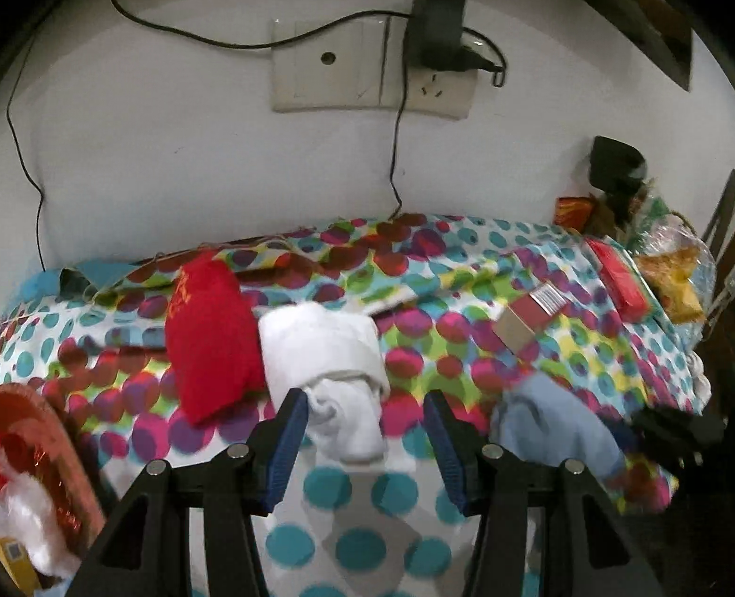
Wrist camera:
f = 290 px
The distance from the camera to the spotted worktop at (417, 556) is 9.7 cm.
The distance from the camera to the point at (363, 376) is 12.8 cm.
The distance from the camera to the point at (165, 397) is 14.1 cm.
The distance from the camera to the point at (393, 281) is 20.9 cm.
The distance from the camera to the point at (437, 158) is 24.8 cm.
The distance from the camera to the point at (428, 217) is 28.3 cm.
